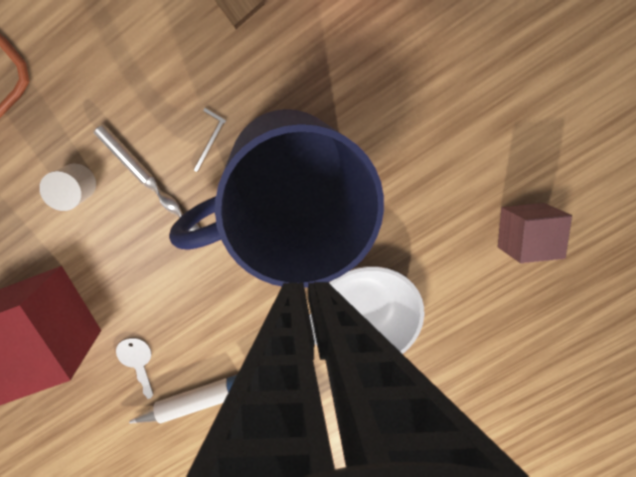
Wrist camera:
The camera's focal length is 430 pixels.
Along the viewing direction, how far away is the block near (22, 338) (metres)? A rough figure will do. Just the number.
0.26

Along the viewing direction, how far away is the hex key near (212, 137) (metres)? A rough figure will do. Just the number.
0.29

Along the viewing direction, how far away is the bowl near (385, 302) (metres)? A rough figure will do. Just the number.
0.35

